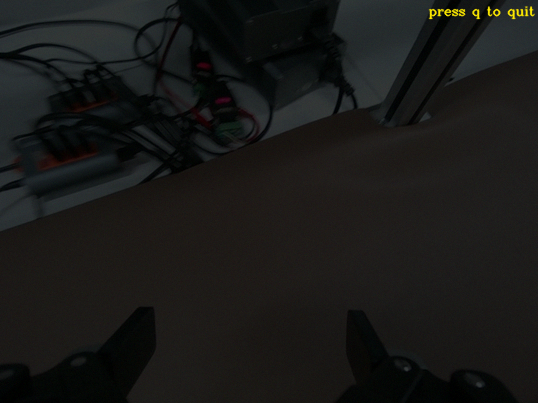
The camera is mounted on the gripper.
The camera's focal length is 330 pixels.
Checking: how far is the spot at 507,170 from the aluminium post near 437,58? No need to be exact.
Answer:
0.18 m.
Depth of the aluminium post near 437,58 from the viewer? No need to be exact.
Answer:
0.32 m.
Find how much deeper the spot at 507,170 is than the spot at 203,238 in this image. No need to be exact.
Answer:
0.07 m.
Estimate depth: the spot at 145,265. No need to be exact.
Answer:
0.32 m.
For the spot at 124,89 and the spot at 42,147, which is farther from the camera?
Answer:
The spot at 124,89.
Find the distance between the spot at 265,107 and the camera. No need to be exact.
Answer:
0.44 m.
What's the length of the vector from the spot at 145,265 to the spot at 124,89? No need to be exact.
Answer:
0.22 m.
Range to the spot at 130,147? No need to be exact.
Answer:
0.36 m.
